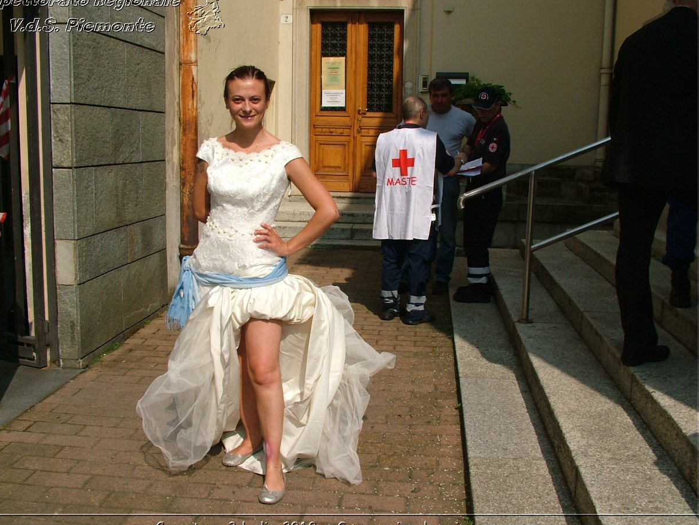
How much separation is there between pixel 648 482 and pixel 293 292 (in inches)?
67.2

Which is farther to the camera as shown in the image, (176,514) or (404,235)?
(404,235)

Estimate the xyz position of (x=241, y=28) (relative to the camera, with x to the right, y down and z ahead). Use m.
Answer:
(-1.27, -2.74, 8.83)

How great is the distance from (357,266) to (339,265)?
8.3 inches

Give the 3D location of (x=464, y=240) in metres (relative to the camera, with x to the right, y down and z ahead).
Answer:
(1.06, -0.20, 6.90)

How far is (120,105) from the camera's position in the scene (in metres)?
5.55

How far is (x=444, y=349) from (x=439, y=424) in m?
1.45

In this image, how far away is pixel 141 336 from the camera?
19.3 ft

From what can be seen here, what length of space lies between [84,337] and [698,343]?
3.83 meters

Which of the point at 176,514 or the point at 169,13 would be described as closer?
the point at 176,514

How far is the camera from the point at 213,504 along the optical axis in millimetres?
3351

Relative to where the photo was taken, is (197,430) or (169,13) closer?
(197,430)

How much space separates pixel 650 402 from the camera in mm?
3338

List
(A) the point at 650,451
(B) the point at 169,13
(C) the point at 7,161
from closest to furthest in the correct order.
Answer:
(A) the point at 650,451 → (C) the point at 7,161 → (B) the point at 169,13

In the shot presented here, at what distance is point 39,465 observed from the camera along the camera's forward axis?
12.2 feet

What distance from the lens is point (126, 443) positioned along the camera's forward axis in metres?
3.98

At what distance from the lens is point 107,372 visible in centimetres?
510

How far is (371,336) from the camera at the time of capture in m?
6.04

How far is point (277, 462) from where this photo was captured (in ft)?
11.4

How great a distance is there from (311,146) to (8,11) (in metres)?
6.99

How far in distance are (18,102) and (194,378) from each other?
2.59 metres

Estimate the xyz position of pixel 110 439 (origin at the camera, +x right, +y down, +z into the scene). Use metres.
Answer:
(-1.28, 0.95, 4.03)

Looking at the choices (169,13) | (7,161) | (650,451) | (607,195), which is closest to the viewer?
(650,451)
